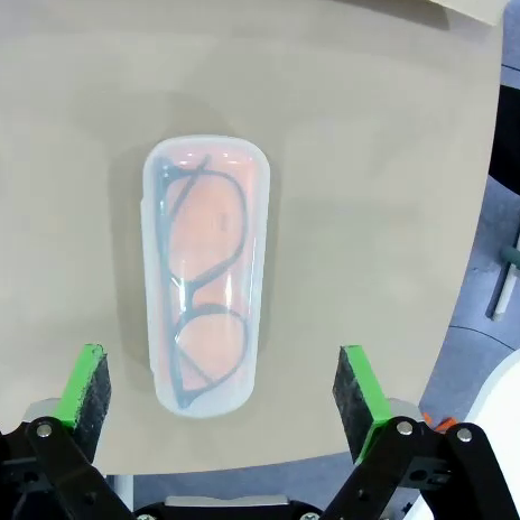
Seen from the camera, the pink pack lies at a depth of 22.8 cm.
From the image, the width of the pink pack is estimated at 6.9 cm.
